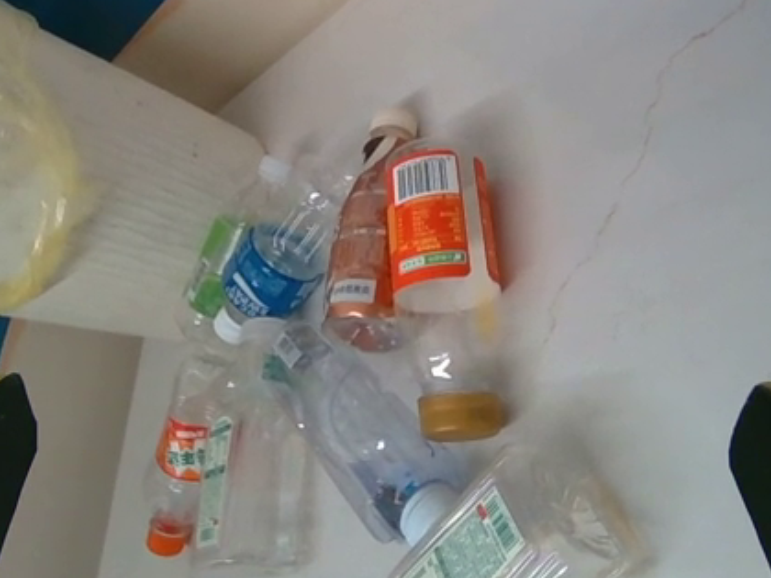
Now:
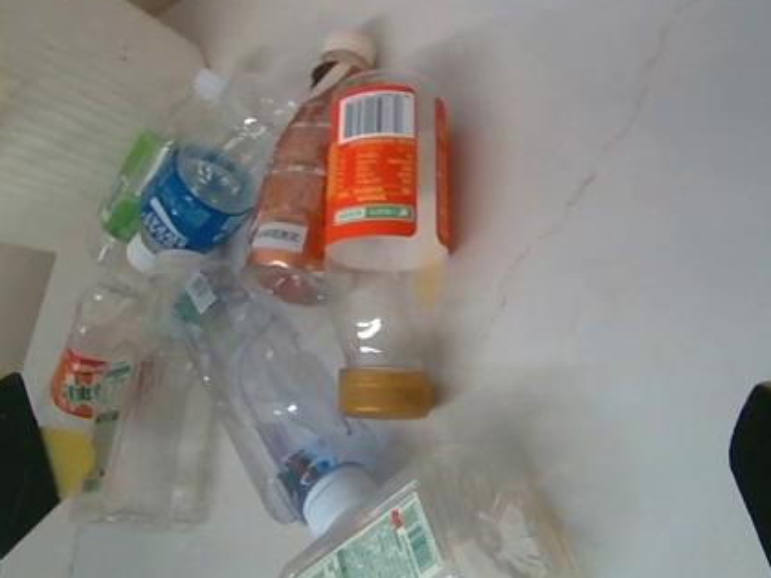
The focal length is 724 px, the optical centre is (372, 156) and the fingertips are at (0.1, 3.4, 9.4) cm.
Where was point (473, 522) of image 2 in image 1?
[548, 510]
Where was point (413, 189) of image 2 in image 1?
[464, 236]
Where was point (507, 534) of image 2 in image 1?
[578, 520]
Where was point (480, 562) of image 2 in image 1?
[556, 539]
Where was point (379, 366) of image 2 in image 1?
[452, 390]
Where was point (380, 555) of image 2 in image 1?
[471, 544]
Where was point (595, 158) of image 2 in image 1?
[615, 192]
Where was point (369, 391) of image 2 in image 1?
[446, 413]
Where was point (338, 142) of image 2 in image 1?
[395, 203]
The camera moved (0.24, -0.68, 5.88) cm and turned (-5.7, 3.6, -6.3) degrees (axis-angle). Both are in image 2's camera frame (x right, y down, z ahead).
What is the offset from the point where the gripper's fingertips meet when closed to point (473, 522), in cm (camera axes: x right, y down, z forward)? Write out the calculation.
Same point in image 1: (548, 510)
Lens distortion: small
Corrected for the turn = (548, 510) rotated by (5.7, -3.6, 6.3) degrees = (460, 435)
Disparity in y = 435 - 522 = -87 px
Pixels from centre = 435 - 156 = 279 px
Depth = (focal length · move down - pixels from centre · move ahead) / disparity = (724 · (-0.68) - 279 · 5.88) / (-87) = (-492.32 - 1640.52) / (-87) = -2132.84 / (-87) = 24.5 cm
Right of the camera = (x - centre x) · depth / focal length = (473 - 372) · 24.5 / 724 = 3.4 cm
Down from the camera = (y - centre y) · depth / focal length = (522 - 156) · 24.5 / 724 = 12.4 cm
Offset = (right, down, depth) - fingertips = (3.4, 12.4, 24.5) - (0.1, 3.4, 9.4) = (3.3, 9.0, 15.1) cm
If I closed now, would that point be between the fingertips? no
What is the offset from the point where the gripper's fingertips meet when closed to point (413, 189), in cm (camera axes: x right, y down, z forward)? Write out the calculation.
Same point in image 1: (464, 236)
Lens distortion: small
Corrected for the turn = (464, 236) rotated by (5.7, -3.6, 6.3) degrees = (412, 171)
Disparity in y = 171 - 189 = -18 px
Pixels from centre = 171 - 156 = 15 px
Depth = (focal length · move down - pixels from centre · move ahead) / disparity = (724 · (-0.68) - 15 · 5.88) / (-18) = (-492.32 - 88.2) / (-18) = -580.52 / (-18) = 32.3 cm
Right of the camera = (x - centre x) · depth / focal length = (413 - 372) · 32.3 / 724 = 1.8 cm
Down from the camera = (y - centre y) · depth / focal length = (189 - 156) · 32.3 / 724 = 1.5 cm
Offset = (right, down, depth) - fingertips = (1.8, 1.5, 32.3) - (0.1, 3.4, 9.4) = (1.7, -1.9, 22.9) cm
If I closed now, would that point be between the fingertips? no
